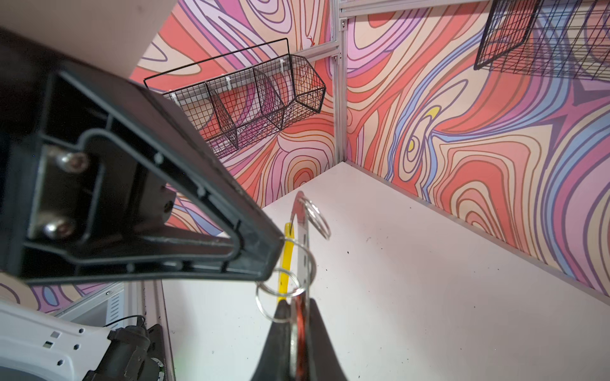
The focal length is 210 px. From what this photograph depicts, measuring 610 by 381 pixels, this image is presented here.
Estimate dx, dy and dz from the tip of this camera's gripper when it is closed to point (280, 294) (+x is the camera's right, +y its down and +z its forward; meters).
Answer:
(-0.004, -0.011, -0.009)

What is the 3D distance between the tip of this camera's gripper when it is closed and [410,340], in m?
0.419

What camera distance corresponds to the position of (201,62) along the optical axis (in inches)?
19.48

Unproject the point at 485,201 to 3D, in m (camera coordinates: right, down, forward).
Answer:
(0.470, 0.025, 0.518)

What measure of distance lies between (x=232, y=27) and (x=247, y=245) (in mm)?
585

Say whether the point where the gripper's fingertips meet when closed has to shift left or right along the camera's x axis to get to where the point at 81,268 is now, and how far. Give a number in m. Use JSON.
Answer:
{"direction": "left", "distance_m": 0.067}

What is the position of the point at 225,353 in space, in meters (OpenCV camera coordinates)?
(-0.133, 0.302, 0.420)

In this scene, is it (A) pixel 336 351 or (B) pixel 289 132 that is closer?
(A) pixel 336 351

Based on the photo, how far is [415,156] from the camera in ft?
2.069

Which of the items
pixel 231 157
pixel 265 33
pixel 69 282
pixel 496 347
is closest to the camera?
pixel 69 282

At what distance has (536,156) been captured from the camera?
0.416m

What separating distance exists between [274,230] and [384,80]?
680mm

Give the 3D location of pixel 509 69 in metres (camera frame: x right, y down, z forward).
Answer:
(0.409, -0.213, 0.402)

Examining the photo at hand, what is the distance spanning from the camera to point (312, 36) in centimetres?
61.9

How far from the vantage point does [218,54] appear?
1.668 feet

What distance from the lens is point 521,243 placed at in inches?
19.28

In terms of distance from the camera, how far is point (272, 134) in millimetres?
678

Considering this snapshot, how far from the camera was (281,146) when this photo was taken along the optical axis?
725 millimetres

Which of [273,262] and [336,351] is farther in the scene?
[336,351]

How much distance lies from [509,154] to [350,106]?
1.486 feet

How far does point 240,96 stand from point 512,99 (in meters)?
0.591

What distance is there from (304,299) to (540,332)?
54.9 centimetres

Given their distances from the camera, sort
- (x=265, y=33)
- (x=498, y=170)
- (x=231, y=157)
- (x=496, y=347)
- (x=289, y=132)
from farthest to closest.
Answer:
(x=289, y=132)
(x=231, y=157)
(x=265, y=33)
(x=498, y=170)
(x=496, y=347)

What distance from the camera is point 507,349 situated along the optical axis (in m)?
0.360

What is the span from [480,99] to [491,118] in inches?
1.73

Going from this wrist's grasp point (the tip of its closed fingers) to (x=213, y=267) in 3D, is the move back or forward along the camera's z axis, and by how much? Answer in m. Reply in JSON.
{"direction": "back", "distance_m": 0.020}
